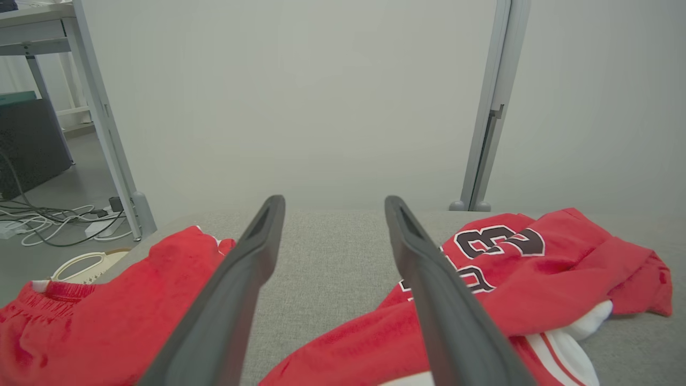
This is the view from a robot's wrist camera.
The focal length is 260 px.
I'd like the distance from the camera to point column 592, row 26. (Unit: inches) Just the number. 20.9
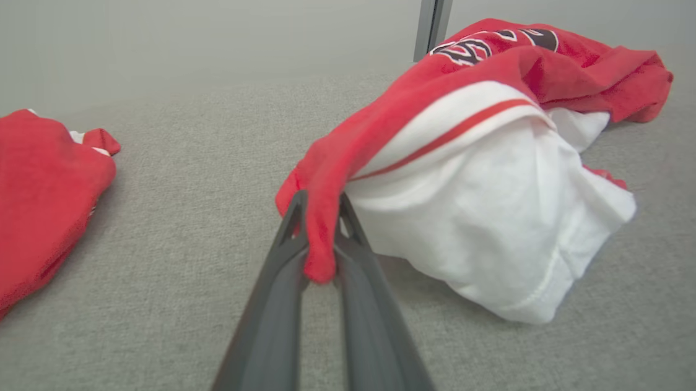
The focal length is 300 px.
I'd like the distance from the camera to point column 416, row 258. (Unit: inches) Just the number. 5.0
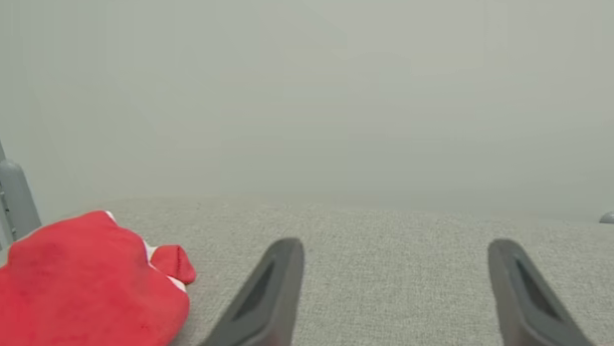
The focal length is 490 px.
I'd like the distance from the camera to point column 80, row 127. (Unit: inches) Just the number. 32.2
